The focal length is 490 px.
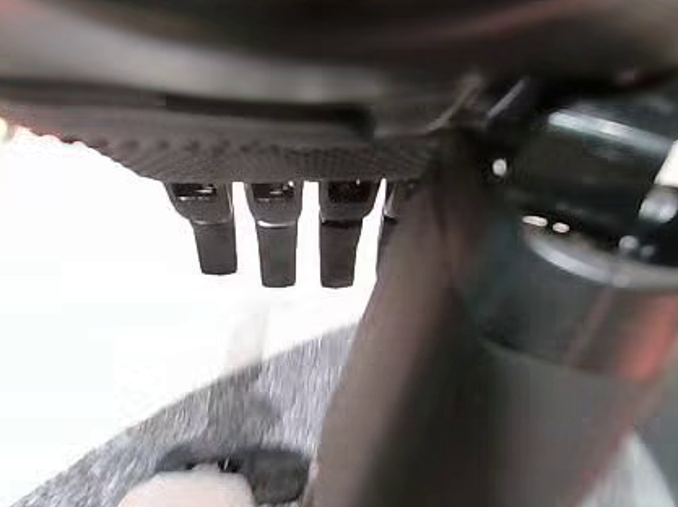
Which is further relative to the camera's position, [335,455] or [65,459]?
[65,459]

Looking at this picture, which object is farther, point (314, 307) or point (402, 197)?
point (314, 307)

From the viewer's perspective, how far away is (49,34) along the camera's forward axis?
1.96 inches

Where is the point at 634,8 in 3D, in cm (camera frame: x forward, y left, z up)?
(5.1, -2.7, 2.2)

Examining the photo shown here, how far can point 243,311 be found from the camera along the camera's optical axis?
0.63 m

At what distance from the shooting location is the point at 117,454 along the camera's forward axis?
52.7 cm

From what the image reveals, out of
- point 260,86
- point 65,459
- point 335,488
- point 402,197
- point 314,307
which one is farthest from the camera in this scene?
point 314,307

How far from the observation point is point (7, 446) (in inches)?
19.66

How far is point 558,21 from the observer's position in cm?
5.1

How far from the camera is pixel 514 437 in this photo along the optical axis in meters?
0.06

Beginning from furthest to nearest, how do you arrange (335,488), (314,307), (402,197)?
(314,307), (402,197), (335,488)

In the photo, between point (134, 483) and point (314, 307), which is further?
point (314, 307)

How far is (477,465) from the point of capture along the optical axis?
0.211 ft

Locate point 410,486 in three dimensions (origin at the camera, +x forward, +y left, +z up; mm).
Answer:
(69, -10, -34)

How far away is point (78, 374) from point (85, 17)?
1.954ft

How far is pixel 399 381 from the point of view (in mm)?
65

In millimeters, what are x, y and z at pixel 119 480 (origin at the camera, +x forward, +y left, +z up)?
(519, 252, -260)

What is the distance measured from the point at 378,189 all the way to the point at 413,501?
77 millimetres

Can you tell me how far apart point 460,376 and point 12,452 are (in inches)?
24.28

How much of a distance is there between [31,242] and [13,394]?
18.7 cm

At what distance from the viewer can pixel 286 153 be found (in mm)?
78
